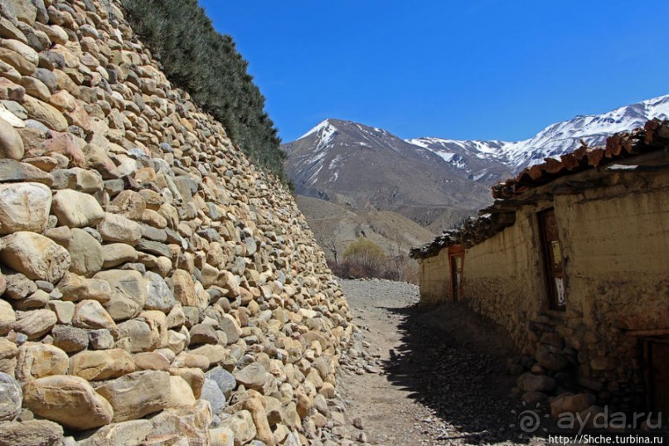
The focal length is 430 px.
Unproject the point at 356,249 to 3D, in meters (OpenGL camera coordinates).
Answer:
(1.51, -1.88, -29.92)

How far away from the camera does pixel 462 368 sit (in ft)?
21.9

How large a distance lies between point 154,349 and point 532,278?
5.46 meters

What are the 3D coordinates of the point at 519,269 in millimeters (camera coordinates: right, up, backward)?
(2979, -755, -6898)

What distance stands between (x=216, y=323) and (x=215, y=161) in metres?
2.95

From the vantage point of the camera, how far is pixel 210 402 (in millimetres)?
2818

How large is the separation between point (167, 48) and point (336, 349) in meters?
5.03

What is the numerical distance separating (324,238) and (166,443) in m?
37.3

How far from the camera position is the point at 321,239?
3844cm

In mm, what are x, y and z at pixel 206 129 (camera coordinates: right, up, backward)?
(-1821, 1322, -6066)

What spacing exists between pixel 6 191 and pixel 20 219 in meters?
0.15

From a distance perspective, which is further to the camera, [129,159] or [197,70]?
[197,70]

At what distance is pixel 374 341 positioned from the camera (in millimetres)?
8906

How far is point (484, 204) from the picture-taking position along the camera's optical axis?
70.5 meters

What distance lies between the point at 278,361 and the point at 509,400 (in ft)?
10.0

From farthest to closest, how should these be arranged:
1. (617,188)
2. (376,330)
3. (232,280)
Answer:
(376,330)
(617,188)
(232,280)

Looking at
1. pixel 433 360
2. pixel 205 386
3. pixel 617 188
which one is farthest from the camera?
pixel 433 360

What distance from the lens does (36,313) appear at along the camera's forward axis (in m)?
1.99

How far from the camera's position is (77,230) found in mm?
2438

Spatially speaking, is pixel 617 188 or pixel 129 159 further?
pixel 617 188

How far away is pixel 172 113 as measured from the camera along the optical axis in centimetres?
528

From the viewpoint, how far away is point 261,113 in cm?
1023

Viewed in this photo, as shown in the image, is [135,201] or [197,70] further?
[197,70]
